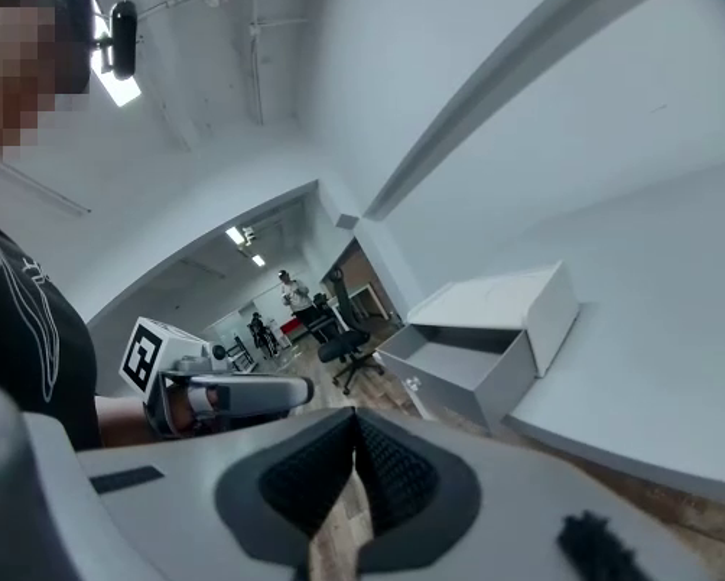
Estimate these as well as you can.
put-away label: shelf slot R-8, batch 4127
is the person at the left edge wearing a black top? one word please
yes
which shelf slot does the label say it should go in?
it should go in shelf slot R-8.
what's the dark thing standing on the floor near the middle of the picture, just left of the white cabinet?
an office chair
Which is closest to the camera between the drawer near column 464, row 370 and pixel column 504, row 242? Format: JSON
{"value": "drawer near column 464, row 370"}
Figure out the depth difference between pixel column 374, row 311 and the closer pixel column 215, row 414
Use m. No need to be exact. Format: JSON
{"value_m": 3.5}
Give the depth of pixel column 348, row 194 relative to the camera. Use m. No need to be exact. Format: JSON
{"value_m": 2.2}
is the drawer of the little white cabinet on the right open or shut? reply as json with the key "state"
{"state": "open"}
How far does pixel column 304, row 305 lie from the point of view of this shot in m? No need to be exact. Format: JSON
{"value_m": 3.7}
